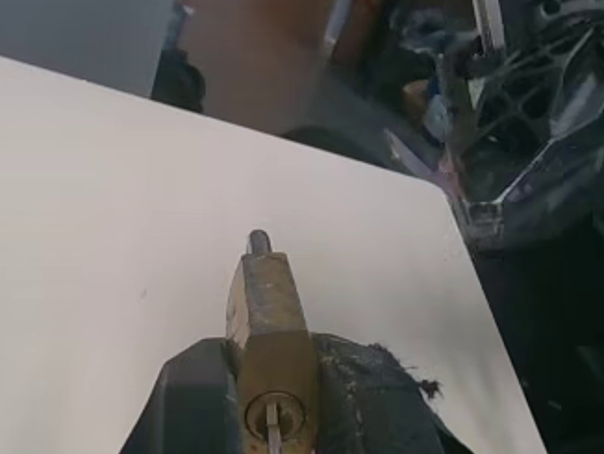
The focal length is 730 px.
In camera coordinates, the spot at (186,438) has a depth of 7.0 centimeters.
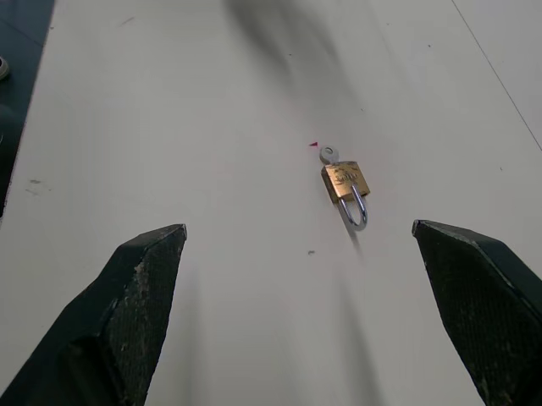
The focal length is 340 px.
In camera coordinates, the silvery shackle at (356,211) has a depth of 20.6 centimeters.
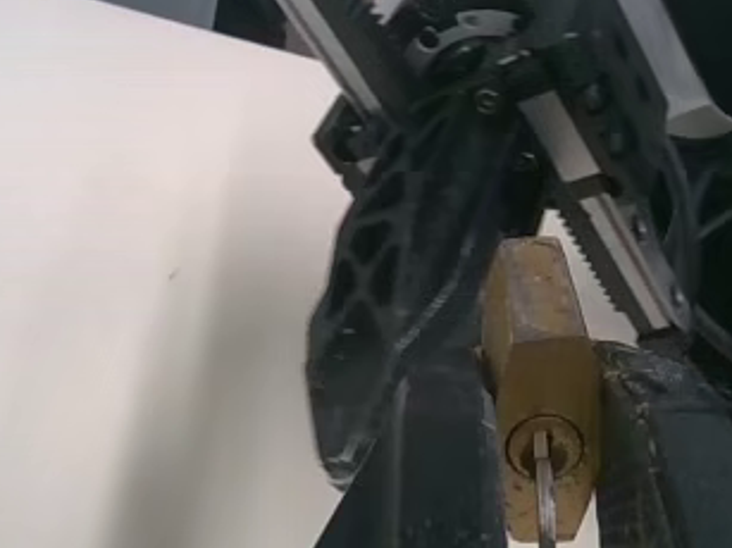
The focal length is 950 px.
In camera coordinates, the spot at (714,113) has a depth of 16.7 centimeters.
